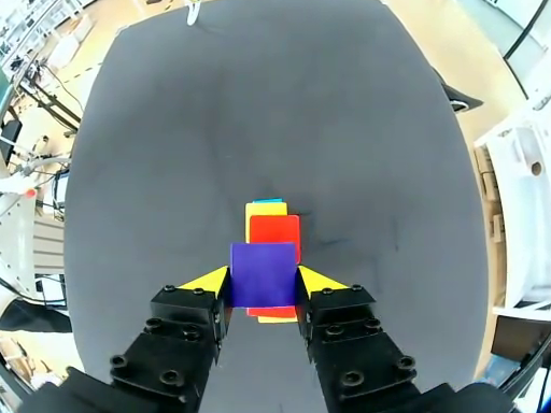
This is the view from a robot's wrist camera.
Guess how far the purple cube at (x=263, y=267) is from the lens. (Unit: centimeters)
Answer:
Roughly 11.5 cm from the viewpoint.
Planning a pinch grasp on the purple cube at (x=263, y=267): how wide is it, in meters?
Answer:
It measures about 0.034 m.
